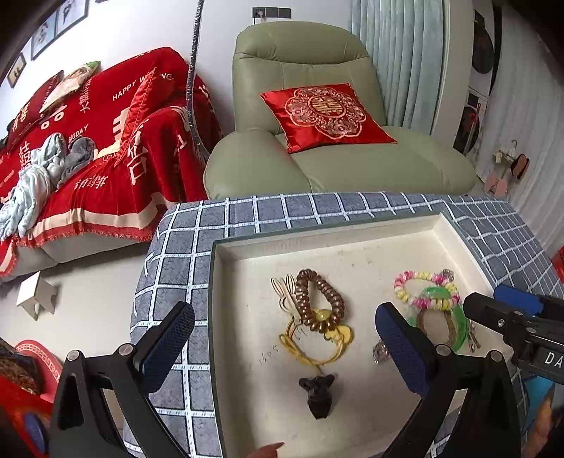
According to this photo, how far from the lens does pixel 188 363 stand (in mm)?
153

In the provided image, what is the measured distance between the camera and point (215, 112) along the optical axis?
1.164 m

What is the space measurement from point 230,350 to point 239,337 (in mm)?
15

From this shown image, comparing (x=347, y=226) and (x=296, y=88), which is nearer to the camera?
(x=347, y=226)

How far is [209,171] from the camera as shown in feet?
1.651

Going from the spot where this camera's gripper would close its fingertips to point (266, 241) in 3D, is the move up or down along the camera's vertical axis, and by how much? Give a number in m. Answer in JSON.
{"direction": "up", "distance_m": 0.035}

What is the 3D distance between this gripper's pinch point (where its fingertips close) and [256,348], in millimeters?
68

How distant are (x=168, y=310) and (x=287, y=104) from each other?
2.605ft

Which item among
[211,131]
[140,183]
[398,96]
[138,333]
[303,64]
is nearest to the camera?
[138,333]

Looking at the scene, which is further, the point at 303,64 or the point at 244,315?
the point at 303,64

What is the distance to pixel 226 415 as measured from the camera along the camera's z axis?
0.112 meters

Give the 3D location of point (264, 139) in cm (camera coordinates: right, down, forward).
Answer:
(-6.5, -33.8, 66.6)

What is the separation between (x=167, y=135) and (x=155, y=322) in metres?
0.571

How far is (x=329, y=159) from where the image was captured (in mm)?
597

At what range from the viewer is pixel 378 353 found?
152 millimetres

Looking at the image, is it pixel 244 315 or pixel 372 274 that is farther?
pixel 372 274

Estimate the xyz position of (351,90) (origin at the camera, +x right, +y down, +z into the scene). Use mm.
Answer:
(306, -686, 783)

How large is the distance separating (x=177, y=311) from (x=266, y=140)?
684 mm

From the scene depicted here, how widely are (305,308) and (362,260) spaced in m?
0.090

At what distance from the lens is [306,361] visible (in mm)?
152

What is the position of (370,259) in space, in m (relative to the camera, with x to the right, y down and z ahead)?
(0.094, 0.021, 0.225)

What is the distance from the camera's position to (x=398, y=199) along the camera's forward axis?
30.6 centimetres

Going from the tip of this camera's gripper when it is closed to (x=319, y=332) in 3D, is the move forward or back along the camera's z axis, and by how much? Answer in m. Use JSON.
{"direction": "forward", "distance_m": 0.038}

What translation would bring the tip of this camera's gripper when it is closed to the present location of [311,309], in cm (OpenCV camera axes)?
(2.4, 2.6, 5.5)

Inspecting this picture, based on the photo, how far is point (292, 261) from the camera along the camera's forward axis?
226 millimetres

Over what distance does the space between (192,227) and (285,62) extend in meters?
0.977

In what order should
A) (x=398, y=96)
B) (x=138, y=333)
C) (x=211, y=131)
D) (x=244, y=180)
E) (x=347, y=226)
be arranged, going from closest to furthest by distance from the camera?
(x=138, y=333) < (x=347, y=226) < (x=244, y=180) < (x=398, y=96) < (x=211, y=131)
